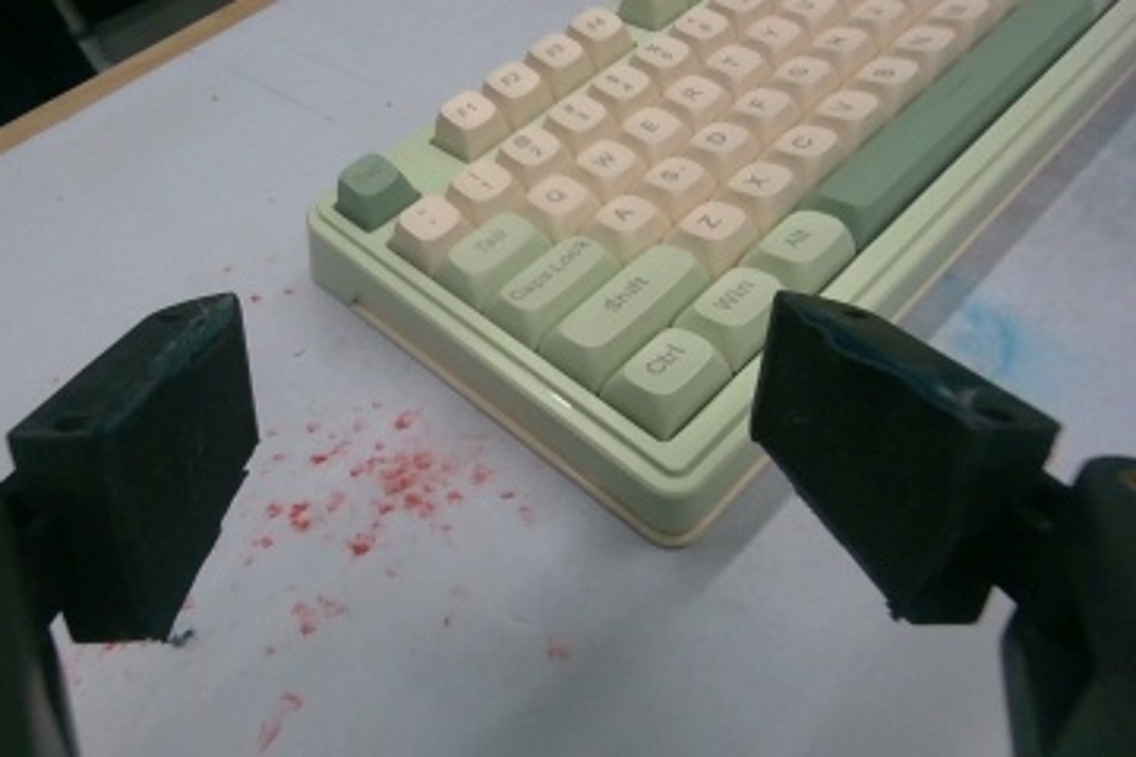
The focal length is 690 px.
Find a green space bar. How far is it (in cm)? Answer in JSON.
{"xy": [900, 162], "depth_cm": 16.5}
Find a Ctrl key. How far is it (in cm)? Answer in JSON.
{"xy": [673, 376], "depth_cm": 13.9}
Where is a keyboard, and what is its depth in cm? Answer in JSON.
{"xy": [717, 152], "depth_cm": 17.8}
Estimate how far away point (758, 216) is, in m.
0.164
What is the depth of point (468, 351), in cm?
16.6
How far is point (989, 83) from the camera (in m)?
0.175
